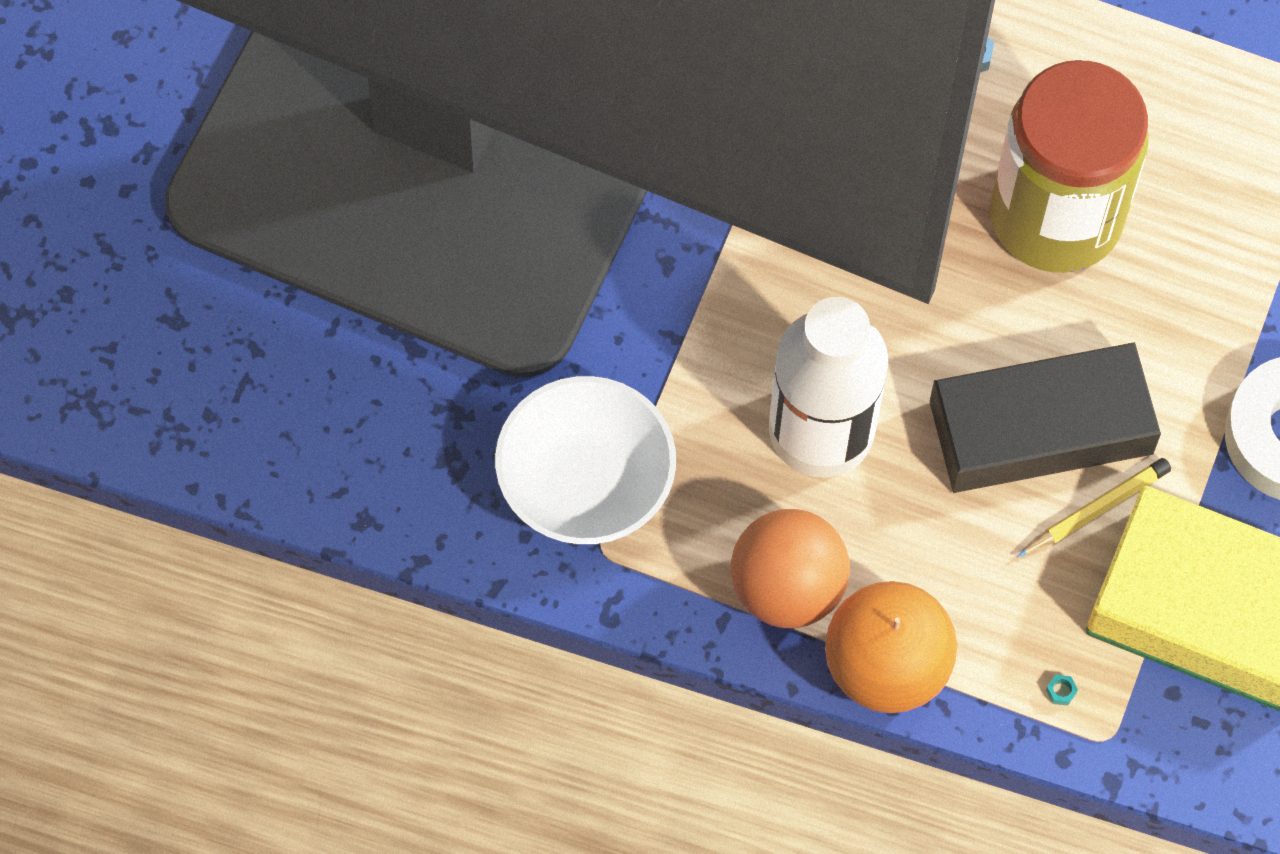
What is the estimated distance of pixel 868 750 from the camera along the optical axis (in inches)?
105.36

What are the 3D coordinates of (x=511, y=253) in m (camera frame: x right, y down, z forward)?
(-0.064, -0.086, 1.845)

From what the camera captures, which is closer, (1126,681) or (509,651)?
(1126,681)

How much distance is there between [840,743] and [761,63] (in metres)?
1.145

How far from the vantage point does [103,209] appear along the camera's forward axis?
186.2cm

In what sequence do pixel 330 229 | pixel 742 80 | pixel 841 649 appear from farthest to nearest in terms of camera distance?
pixel 330 229
pixel 841 649
pixel 742 80

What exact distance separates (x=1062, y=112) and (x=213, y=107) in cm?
43.1

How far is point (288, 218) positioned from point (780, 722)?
3.062 feet

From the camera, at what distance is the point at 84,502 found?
2741 millimetres

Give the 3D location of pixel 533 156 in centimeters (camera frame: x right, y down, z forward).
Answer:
(-5.4, -13.6, 186.5)

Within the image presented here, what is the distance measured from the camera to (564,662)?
8.853 feet

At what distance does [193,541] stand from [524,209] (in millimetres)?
937

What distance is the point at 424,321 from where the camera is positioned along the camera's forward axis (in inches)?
72.06

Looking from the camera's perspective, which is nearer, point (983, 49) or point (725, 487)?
point (983, 49)

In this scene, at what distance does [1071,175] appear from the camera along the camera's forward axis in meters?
1.753

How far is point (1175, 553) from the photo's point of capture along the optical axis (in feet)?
5.770

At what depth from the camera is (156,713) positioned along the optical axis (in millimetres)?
2680
